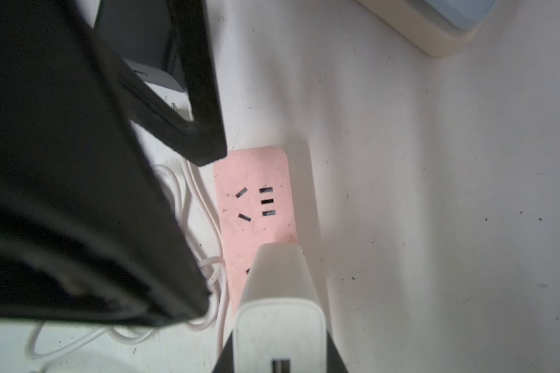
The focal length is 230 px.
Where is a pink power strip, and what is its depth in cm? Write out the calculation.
Position in the image: (251, 175)
Endpoints: (222, 234), (295, 225)
Size in the image = √((295 − 222)² + (234 − 225)²) = 74 px
Real size ≈ 4.3 cm
Depth = focal length × real size ÷ size in the image = 230 × 4.3 ÷ 74 = 13.4 cm
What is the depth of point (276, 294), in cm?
6.7
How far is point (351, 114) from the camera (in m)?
0.166
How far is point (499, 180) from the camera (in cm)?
17.6
